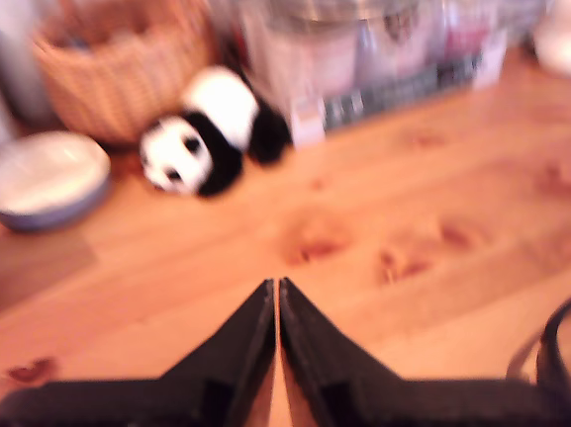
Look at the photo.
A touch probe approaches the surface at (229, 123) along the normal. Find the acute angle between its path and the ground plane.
28 degrees.

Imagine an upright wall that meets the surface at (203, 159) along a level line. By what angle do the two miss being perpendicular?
57 degrees.

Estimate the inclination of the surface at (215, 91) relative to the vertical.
62 degrees.

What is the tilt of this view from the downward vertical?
46 degrees.

